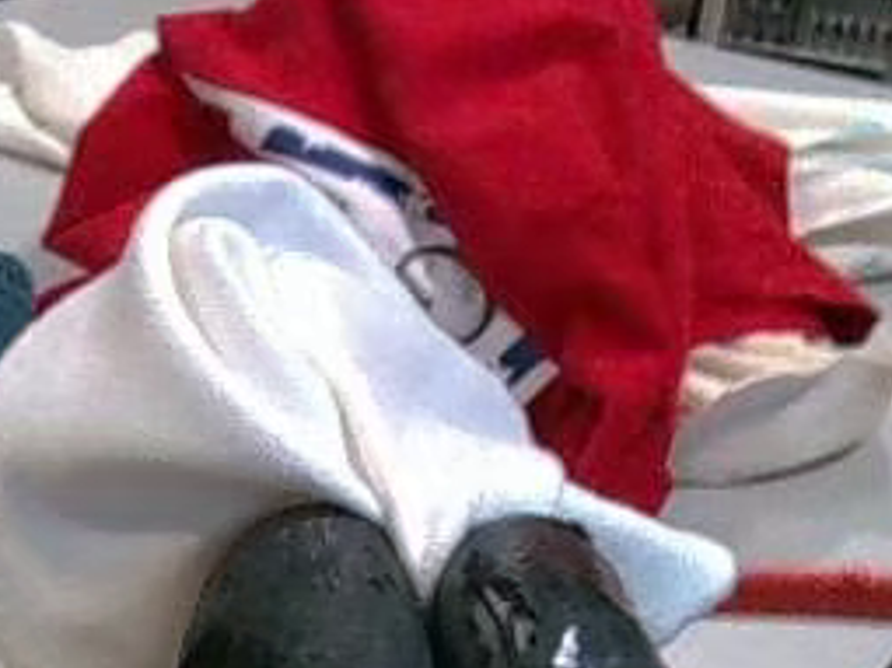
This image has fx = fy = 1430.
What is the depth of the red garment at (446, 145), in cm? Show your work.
Actual span: about 29.1 cm
Opposite edges: (161, 21), (870, 329)
Span in pixels = sqrt((870 - 161)^2 + (329 - 21)^2) = 773 px
Depth = focal length * actual span / span in pixels = 1430 * 29.1 / 773 = 53.8 cm
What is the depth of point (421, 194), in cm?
47.2
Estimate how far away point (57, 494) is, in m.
0.10
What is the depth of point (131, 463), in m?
0.10
